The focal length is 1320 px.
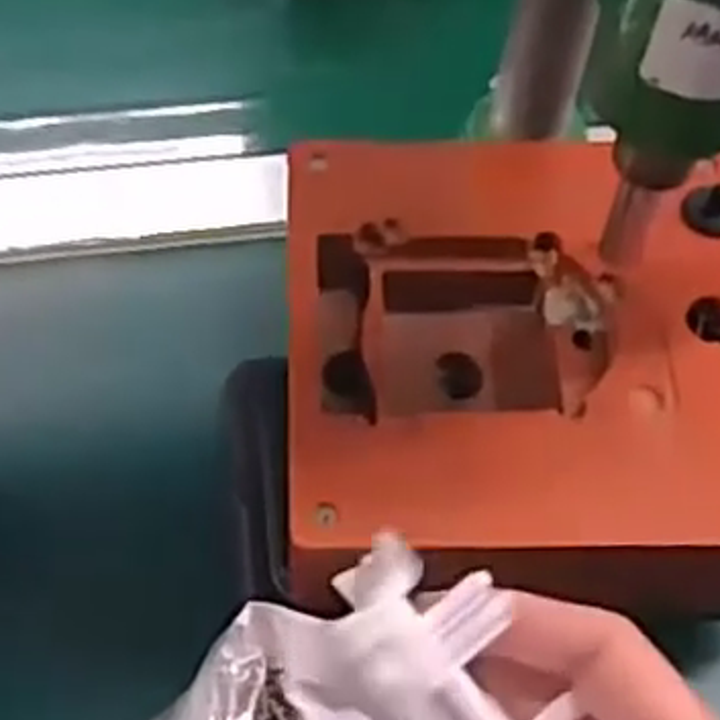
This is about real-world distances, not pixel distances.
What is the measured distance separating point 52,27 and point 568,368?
59.36 inches

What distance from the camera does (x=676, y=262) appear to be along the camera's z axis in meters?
0.42

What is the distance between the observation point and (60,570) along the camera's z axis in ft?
1.40

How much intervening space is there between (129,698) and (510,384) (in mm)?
157

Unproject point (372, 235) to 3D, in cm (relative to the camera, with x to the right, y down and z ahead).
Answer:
(0.4, -4.0, 42.8)

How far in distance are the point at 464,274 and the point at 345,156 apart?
0.187 feet

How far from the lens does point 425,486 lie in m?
0.38

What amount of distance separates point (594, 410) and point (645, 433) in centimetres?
1.6

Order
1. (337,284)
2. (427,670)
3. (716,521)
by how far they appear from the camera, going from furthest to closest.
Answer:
(337,284)
(716,521)
(427,670)

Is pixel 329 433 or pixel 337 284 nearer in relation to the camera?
pixel 329 433

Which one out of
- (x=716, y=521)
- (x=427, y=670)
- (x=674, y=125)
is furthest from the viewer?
(x=716, y=521)

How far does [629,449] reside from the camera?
391 mm

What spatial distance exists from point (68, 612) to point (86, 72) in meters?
1.49

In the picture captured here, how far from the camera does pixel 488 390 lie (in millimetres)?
433

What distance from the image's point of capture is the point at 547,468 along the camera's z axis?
0.39 metres

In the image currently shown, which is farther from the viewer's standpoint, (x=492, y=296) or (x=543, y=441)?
(x=492, y=296)

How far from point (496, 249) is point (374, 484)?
0.10 m

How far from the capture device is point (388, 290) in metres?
0.43

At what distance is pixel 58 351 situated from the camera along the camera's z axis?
489 millimetres

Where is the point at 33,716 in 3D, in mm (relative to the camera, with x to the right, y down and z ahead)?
(-100, 109, 403)

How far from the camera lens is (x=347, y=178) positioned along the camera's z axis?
43.8 cm

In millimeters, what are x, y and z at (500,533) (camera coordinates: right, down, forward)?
(40, 49, 377)

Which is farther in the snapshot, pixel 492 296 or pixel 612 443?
pixel 492 296
